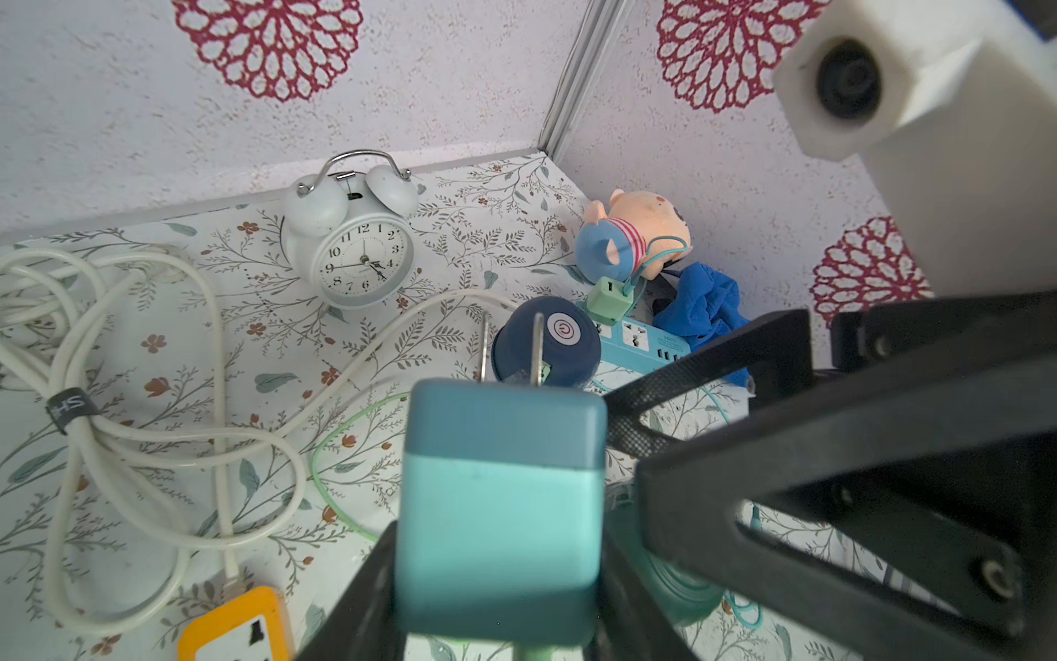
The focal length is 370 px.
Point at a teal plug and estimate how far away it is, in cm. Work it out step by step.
Position in the image: (504, 487)
Edge pixels: (400, 506), (602, 521)
Span in the image = √((602 − 400)² + (521 − 506)²) = 203 px
True span ≈ 4.0 cm
Depth = focal length × true span / span in the image = 370 × 4.0 / 203 = 7.3 cm
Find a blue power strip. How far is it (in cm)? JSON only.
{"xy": [646, 343], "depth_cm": 43.8}
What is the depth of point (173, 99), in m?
0.34
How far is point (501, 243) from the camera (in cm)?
49.8
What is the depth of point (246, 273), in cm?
36.7
